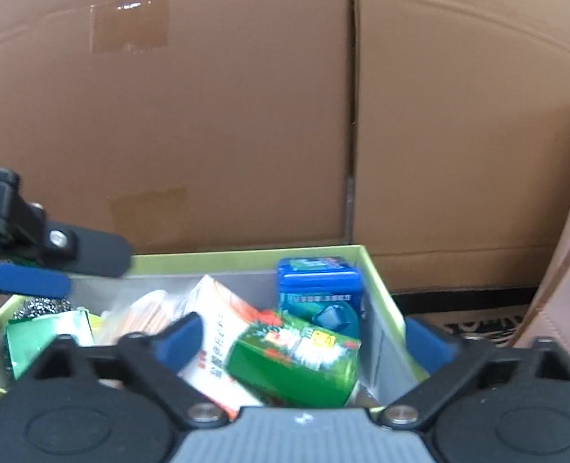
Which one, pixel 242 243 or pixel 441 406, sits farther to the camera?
pixel 242 243

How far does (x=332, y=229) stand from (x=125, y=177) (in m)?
0.18

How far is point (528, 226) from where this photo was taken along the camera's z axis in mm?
284

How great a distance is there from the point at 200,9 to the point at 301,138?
5.14 inches

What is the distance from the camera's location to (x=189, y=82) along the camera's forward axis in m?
0.23

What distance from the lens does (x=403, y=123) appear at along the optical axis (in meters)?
0.24

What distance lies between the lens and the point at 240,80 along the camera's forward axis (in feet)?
0.76

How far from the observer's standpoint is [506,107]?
237 millimetres

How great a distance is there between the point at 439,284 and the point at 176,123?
10.99 inches

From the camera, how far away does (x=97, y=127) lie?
0.23m

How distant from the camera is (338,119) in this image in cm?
25.0

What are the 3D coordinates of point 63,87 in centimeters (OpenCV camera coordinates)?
(-18.1, -11.6, 21.0)

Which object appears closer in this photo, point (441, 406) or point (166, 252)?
point (441, 406)

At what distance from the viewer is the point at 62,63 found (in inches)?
7.92

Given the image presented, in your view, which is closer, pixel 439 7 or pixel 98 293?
pixel 439 7

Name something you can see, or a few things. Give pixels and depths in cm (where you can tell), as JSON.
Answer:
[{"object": "blue packet", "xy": [319, 292], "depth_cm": 20.9}, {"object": "lime-green open box", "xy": [384, 292]}, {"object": "steel scourer", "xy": [42, 306]}, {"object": "green packet", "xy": [297, 360]}, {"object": "green sponge pack", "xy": [45, 337]}]

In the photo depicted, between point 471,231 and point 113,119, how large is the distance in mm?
328

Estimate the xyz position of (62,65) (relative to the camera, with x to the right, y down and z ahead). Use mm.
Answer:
(-182, -134, 202)
